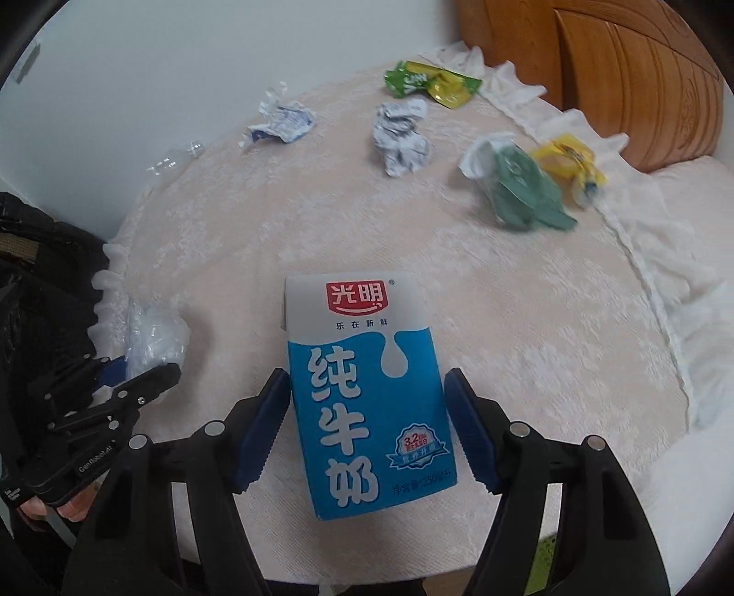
**Question:** What's the distance from my viewpoint to the surface at (233,75)? Reply in plain English.
**Answer:** From where the picture was taken, the surface at (233,75) is about 30.0 cm away.

**Question:** Camera distance of the yellow wrapper at (569,160)? Reply in plain English.
**Answer:** The yellow wrapper at (569,160) has a depth from the camera of 15.4 cm.

**Question:** Give me the range from the camera to the surface at (403,413). Reply in plain English.
**Answer:** The estimated depth of the surface at (403,413) from the camera is 10.1 cm.

**Question:** Is the surface at (399,307) more than 20 cm from where the picture was taken?
**Answer:** Nope

**Question:** The surface at (324,68) or the surface at (382,109): which one is nearer the camera? Reply in plain English.
**Answer:** Checking the surface at (324,68) against the surface at (382,109), the one with less depth is the surface at (382,109).

**Question:** Estimate the real-world distance between the surface at (233,75) and the yellow wrapper at (569,160). Reply in plain English.
**Answer:** In the real scene, the surface at (233,75) and the yellow wrapper at (569,160) are separated by 46.2 cm, point to point.

**Question:** Report the depth value at the surface at (423,336). Reply in plain English.
**Answer:** The camera sees the surface at (423,336) at a depth of 11.4 cm.

